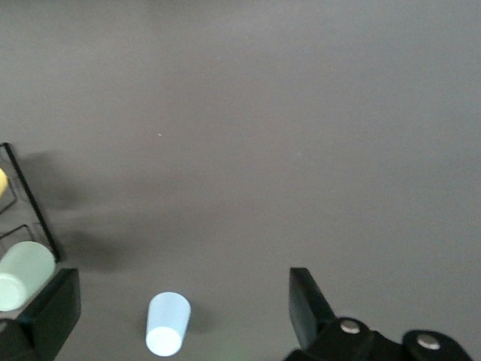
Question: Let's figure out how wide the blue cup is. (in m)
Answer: 0.069

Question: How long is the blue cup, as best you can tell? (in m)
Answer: 0.107

